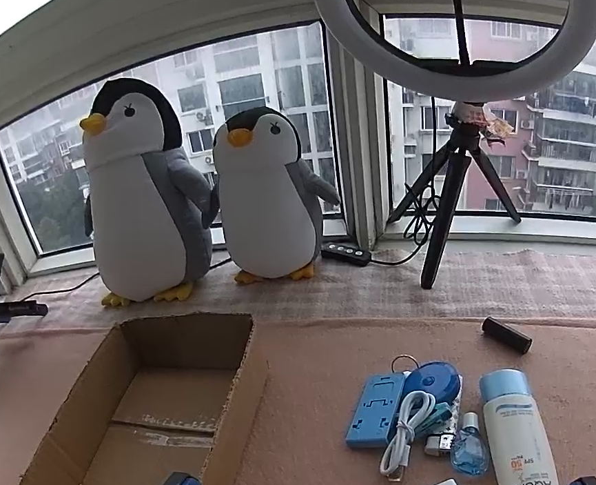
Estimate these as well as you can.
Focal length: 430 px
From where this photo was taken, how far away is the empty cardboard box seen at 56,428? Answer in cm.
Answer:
About 31 centimeters.
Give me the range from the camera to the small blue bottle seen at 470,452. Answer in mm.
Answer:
About 260 millimeters.
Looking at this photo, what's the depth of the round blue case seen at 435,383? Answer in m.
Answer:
About 0.32 meters.
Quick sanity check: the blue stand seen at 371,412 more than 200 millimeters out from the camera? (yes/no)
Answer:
Yes.
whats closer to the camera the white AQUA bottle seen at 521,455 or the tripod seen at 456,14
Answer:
The white AQUA bottle.
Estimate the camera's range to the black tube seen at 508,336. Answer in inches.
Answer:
About 14 inches.
